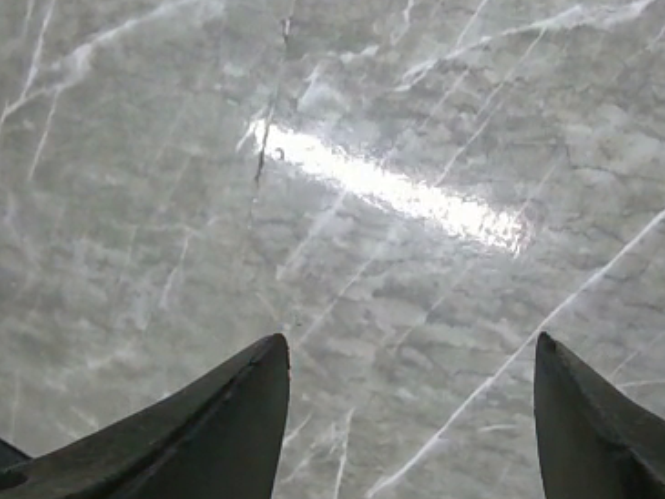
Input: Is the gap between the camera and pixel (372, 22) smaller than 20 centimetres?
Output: no
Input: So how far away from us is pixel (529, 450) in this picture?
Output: 30.7 centimetres
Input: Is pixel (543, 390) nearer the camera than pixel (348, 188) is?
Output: yes
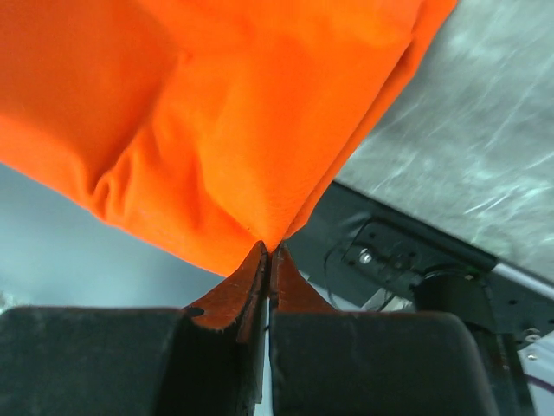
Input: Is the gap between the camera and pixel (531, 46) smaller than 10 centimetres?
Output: no
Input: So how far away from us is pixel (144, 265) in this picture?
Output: 44.2 centimetres
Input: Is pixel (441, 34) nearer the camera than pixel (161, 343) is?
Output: no
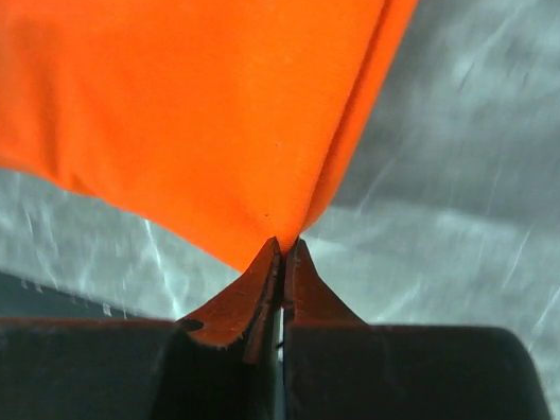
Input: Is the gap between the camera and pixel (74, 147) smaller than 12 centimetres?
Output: no
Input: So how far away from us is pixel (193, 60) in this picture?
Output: 16.0 centimetres
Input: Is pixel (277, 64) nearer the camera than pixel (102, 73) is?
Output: yes
